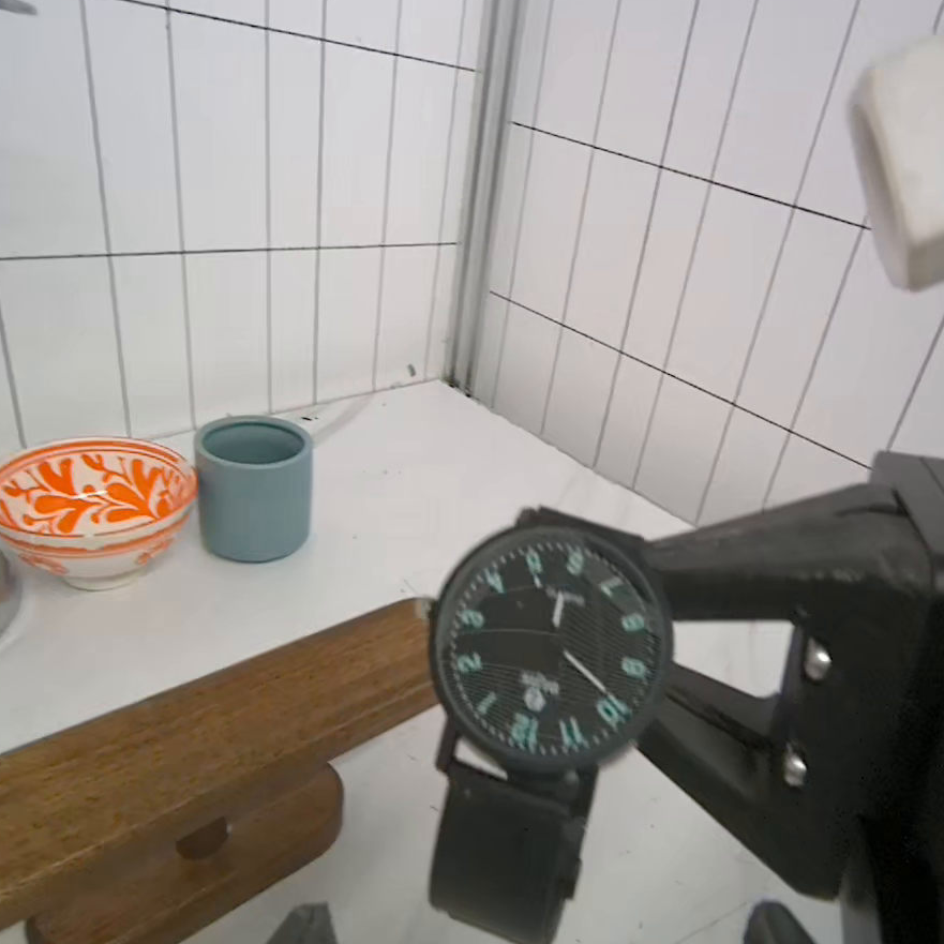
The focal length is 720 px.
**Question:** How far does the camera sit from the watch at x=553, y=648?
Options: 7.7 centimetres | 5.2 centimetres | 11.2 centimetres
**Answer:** 11.2 centimetres

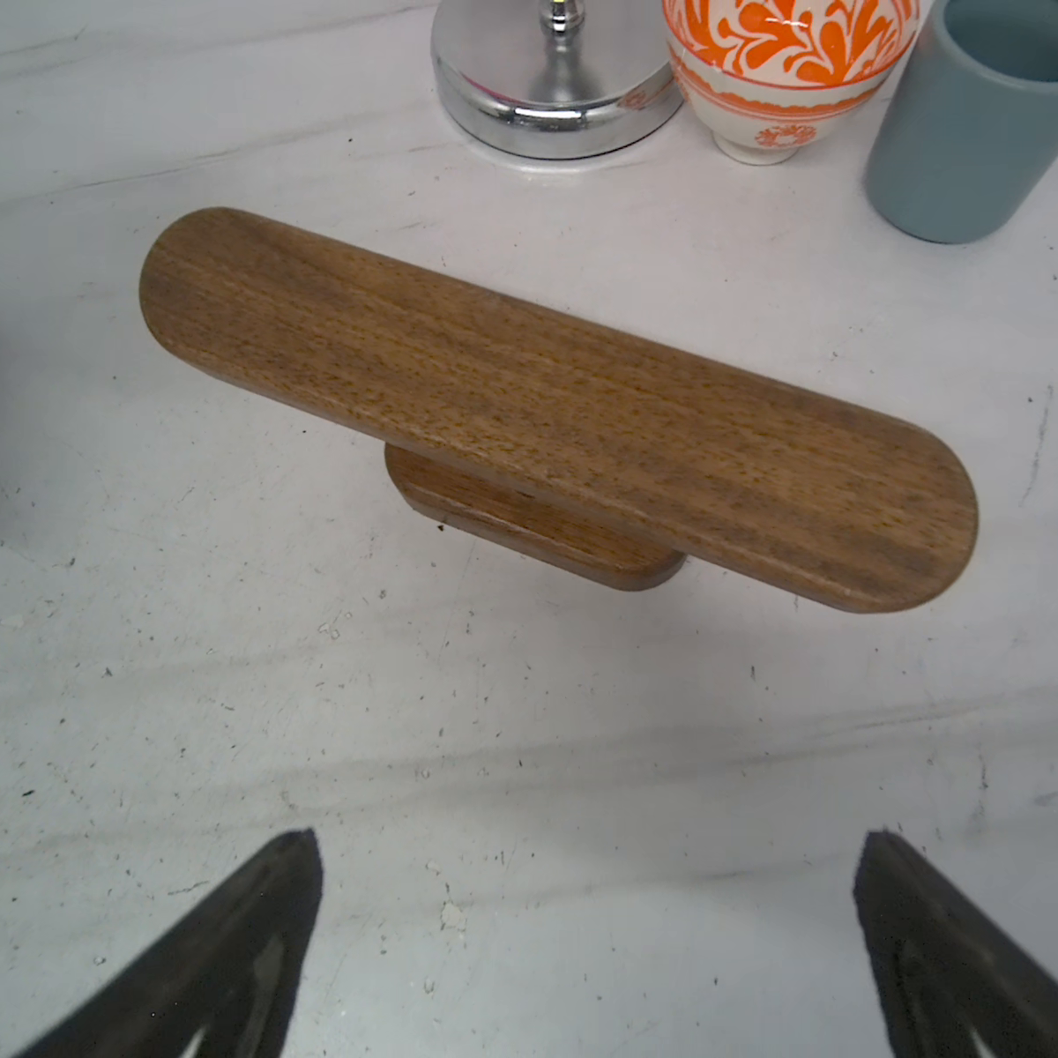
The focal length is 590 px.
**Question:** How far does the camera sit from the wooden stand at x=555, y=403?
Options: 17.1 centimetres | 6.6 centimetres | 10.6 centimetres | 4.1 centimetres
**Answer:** 17.1 centimetres

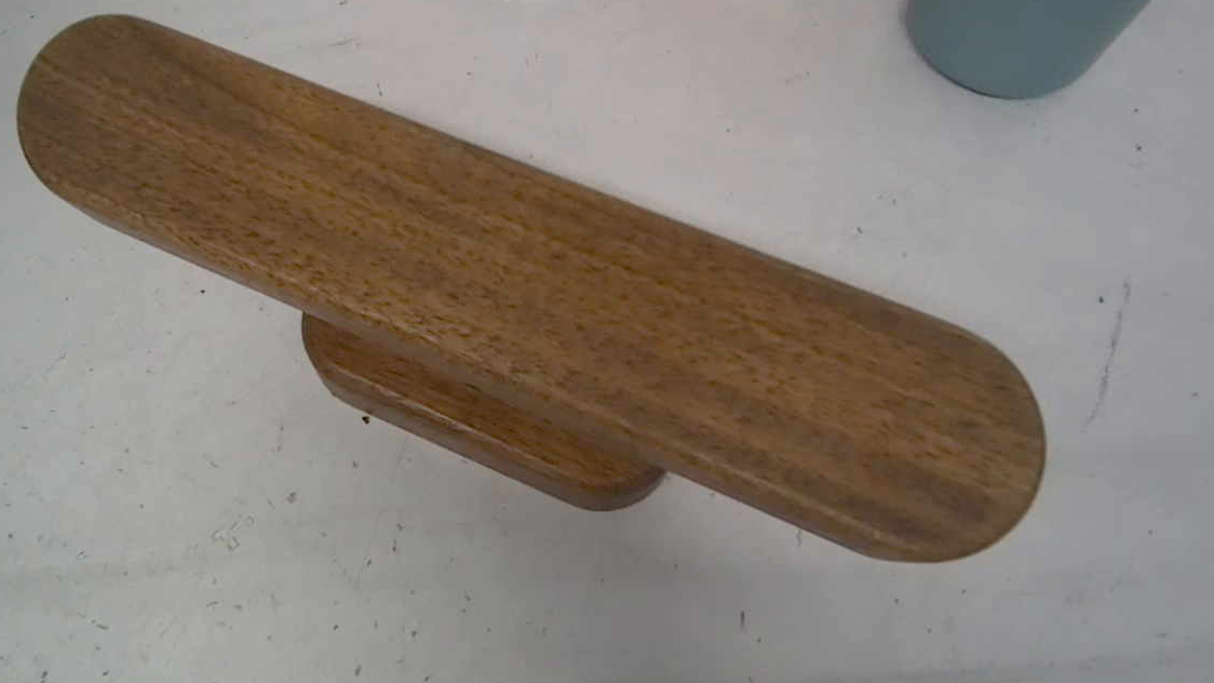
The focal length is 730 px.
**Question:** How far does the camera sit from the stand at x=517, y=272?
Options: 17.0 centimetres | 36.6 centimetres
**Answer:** 17.0 centimetres

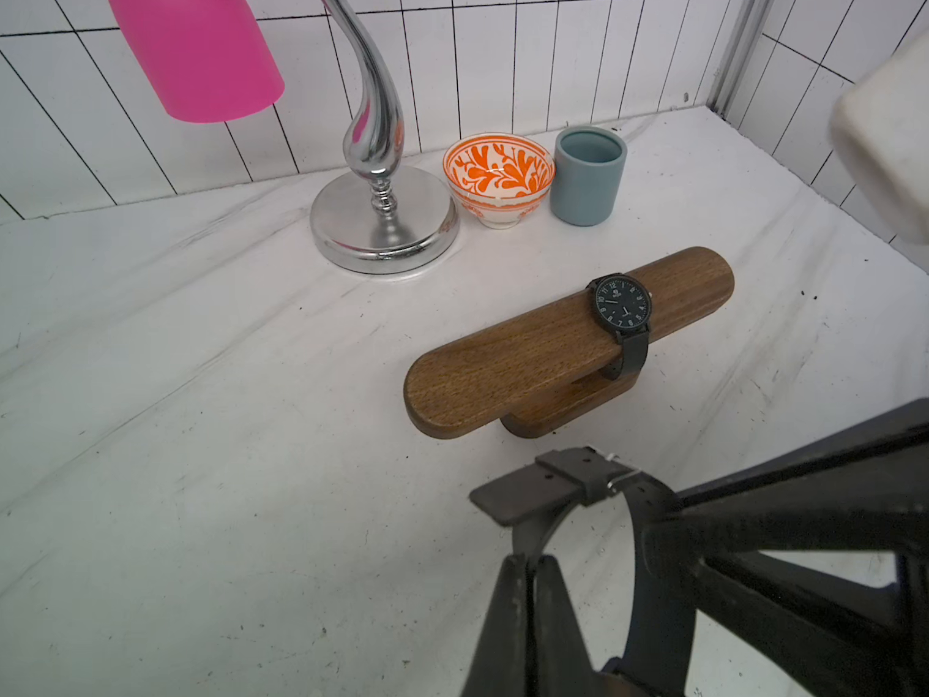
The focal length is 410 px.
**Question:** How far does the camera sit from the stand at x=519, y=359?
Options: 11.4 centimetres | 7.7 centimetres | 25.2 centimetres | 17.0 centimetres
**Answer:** 25.2 centimetres

